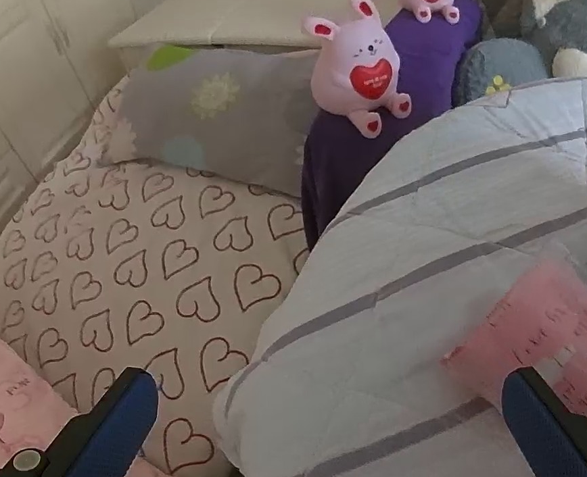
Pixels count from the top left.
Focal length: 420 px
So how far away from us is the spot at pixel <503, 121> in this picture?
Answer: roughly 25.4cm
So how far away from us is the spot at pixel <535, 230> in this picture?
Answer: roughly 19.8cm
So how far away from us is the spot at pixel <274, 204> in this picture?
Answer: roughly 82.4cm
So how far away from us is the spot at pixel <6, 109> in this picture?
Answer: roughly 121.6cm
